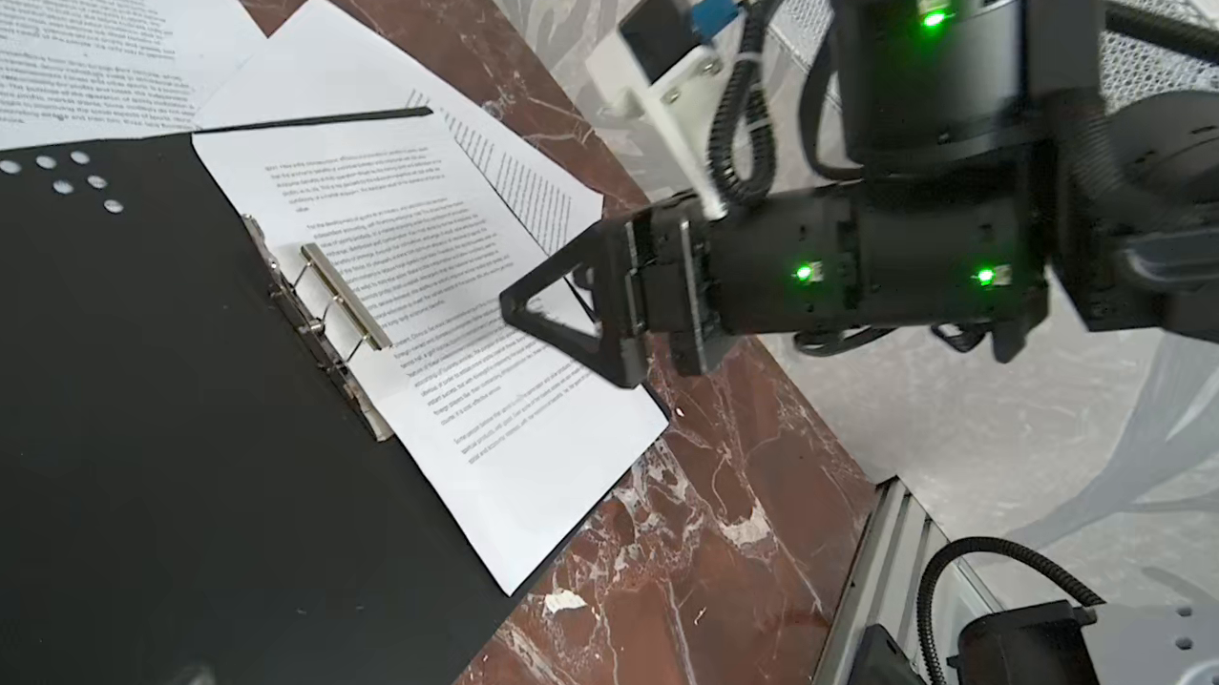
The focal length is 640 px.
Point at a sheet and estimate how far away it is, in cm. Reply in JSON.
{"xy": [523, 434], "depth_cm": 39.5}
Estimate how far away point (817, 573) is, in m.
0.49
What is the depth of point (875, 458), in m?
0.67
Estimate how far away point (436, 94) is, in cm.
55.3
